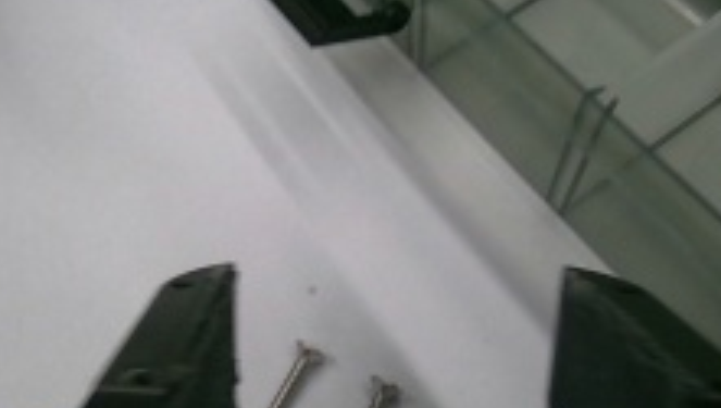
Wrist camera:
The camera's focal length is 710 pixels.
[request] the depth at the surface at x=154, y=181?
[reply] Somewhere near 16.7 centimetres.
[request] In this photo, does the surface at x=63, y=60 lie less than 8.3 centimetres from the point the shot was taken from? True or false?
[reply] false
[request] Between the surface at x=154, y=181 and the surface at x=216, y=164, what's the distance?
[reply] They're about 1.5 centimetres apart.
